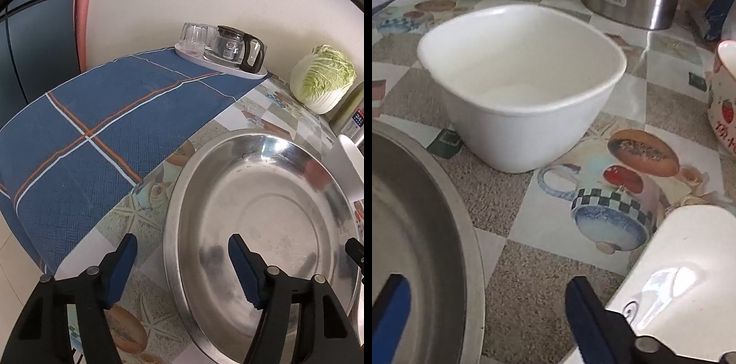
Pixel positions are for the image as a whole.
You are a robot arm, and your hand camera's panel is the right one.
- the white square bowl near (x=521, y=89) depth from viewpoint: 0.233 m
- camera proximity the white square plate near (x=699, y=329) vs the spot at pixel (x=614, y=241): the white square plate near (x=699, y=329)
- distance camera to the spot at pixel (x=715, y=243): 0.151 m
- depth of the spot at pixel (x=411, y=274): 0.145 m
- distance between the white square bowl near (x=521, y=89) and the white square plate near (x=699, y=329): 0.197 m
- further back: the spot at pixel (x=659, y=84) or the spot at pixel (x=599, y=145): the spot at pixel (x=659, y=84)
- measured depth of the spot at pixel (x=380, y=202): 0.165 m
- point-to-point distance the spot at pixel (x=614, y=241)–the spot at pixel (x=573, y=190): 0.038 m
